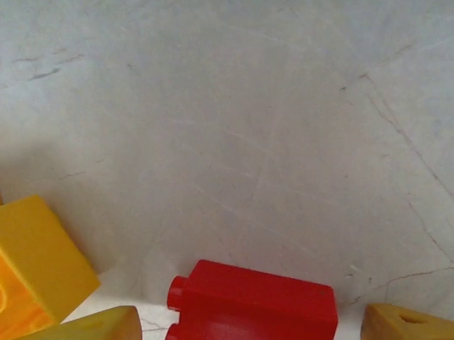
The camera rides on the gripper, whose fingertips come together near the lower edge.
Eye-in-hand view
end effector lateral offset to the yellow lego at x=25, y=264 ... left 5.4 cm
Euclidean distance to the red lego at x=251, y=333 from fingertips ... 1.1 cm
